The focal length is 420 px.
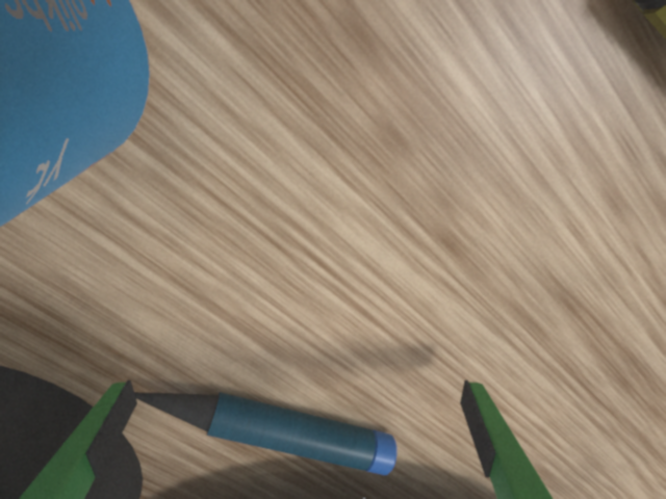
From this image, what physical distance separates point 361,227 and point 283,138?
3.3 cm

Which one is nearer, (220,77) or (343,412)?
(220,77)

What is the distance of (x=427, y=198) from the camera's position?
0.390 ft

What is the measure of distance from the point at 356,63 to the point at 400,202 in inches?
1.50

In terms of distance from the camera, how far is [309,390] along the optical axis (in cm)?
15.2

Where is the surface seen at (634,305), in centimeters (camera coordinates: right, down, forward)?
(10.0, 1.8, 14.0)

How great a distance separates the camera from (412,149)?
0.112 meters

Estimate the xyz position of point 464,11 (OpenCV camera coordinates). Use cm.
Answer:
(3.0, -5.5, 9.7)

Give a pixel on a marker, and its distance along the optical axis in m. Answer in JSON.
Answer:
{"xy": [280, 429], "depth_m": 0.144}

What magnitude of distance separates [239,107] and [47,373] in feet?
0.370

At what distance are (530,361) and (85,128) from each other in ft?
0.489

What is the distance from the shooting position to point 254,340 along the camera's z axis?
14.0 centimetres

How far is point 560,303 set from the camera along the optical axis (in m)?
0.139

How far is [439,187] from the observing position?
11.8cm

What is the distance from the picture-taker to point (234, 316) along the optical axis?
135mm

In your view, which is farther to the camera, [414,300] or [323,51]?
[414,300]

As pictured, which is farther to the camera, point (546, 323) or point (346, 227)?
point (546, 323)

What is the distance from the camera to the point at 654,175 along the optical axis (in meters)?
0.119
